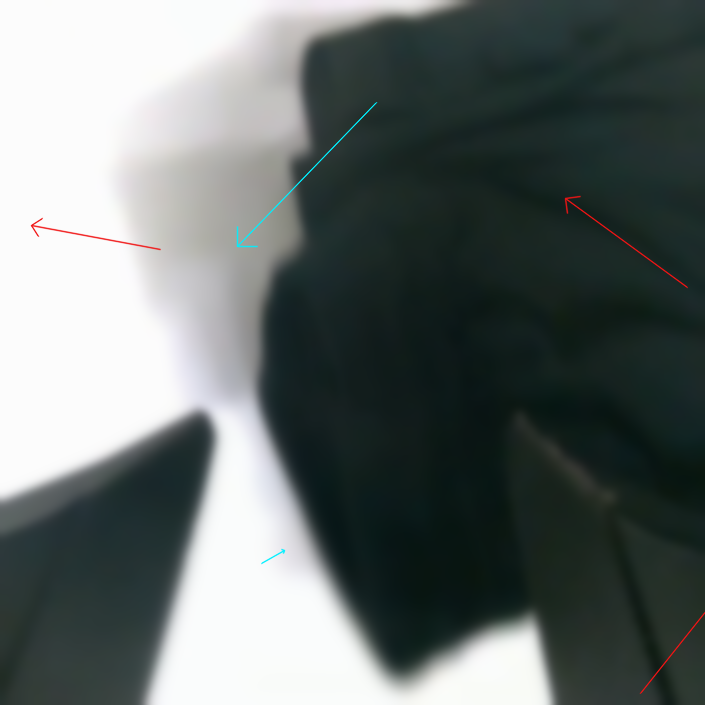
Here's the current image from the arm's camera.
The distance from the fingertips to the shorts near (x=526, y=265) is 9.6 cm.
